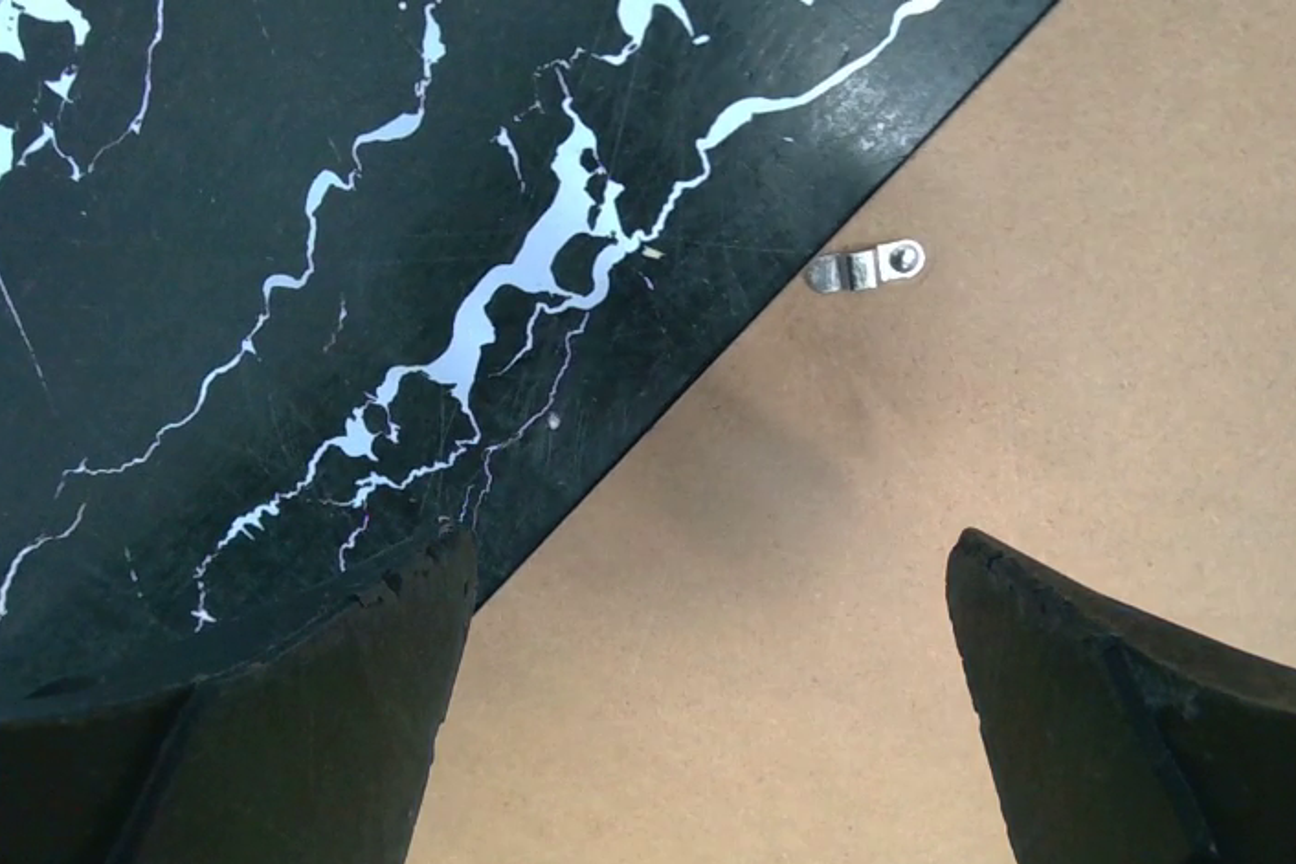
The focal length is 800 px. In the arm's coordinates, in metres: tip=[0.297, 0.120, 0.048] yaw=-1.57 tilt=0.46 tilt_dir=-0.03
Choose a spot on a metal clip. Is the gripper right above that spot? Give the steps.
Metal clip: pixel (889, 265)
Where the gripper would land: (708, 467)
Gap right in the picture ≈ 0.037 m
Gap up in the picture ≈ 0.046 m
Picture right, in the arm's axes = (cos(yaw), sin(yaw)) = (cos(-1.57), sin(-1.57)) = (0.001, -1.000)
Picture up, in the arm's axes = (-sin(yaw), cos(yaw)) = (1.000, 0.001)
Move = gap right * picture right + gap up * picture up = 0.037 * (0.001, -1.000) + 0.046 * (1.000, 0.001) = (0.046, -0.037) m
New position = tip + move = (0.297, 0.120) + (0.046, -0.037) = (0.343, 0.083) m
Length of the move = sqrt(0.046^2 + (-0.037)^2) = 0.059 m
Lined up (within 0.02 m)? 0.059 >= 0.02, so no
